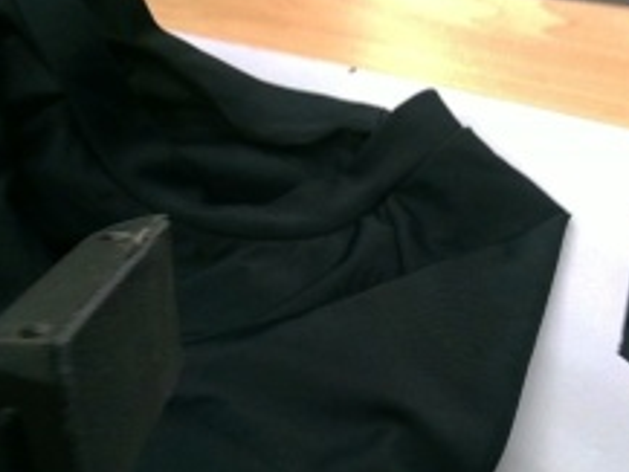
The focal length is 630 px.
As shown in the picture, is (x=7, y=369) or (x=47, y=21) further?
(x=47, y=21)

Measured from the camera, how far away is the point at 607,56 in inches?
10.94

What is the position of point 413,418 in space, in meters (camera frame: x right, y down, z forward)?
(0.024, 0.044, 0.149)

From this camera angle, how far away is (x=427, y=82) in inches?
11.77

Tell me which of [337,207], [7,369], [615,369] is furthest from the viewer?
[337,207]

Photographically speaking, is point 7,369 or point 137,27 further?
point 137,27

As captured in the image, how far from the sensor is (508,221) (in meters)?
0.194

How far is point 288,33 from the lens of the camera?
0.357m

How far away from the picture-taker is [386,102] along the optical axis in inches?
10.31

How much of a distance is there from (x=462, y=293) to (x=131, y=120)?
128mm

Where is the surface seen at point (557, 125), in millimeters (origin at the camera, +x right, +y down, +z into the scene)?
(91, -41, 231)

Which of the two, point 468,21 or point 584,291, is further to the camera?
point 468,21

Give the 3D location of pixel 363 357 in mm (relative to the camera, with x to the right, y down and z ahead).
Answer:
(13, 32, 165)

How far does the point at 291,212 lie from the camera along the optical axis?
224 mm

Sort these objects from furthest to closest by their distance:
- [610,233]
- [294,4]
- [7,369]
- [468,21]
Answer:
[294,4]
[468,21]
[610,233]
[7,369]

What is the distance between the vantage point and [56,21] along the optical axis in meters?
0.202

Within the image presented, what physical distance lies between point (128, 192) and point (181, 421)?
0.328ft

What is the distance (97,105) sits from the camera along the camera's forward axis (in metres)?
0.215

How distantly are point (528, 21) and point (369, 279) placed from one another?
188 mm

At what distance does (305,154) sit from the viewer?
0.238 metres

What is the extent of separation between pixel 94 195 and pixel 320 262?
8.3 cm

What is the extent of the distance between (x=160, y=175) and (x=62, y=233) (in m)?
0.040

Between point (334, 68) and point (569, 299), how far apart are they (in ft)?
0.513
